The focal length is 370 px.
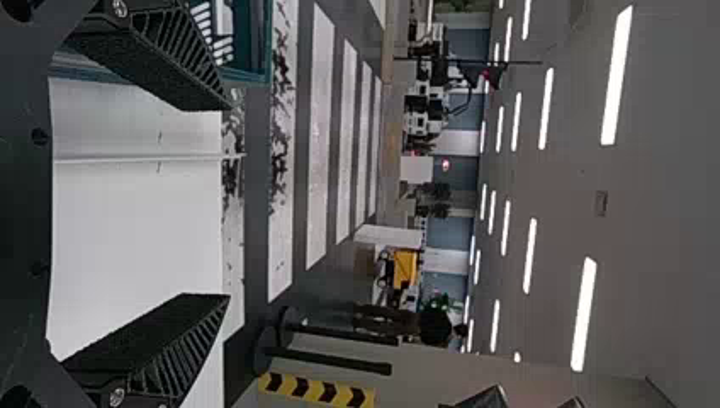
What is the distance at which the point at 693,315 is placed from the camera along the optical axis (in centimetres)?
226.0

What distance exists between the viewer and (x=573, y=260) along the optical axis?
4243 mm

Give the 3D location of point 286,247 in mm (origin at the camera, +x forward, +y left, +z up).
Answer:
(2782, 558, -340)

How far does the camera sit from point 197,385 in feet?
1.925

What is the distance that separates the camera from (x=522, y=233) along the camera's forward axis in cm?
680.0

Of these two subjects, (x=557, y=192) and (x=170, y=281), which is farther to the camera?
(x=557, y=192)

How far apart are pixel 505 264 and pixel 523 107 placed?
10.873 feet

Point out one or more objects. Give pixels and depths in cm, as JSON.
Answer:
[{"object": "crate", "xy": [260, 43], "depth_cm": 38.9}]

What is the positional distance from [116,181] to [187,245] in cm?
15.7

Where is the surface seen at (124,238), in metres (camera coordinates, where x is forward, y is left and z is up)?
(0.430, 0.277, -0.043)

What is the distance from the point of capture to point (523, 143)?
7.165 m

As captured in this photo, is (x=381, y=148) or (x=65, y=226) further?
(x=381, y=148)

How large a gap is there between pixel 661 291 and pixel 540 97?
4.494 m

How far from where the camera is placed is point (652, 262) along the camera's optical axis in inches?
106.79

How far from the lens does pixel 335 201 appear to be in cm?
399.2

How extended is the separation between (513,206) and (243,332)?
267.97 inches

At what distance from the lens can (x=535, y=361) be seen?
5261mm

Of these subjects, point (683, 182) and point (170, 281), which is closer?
point (170, 281)
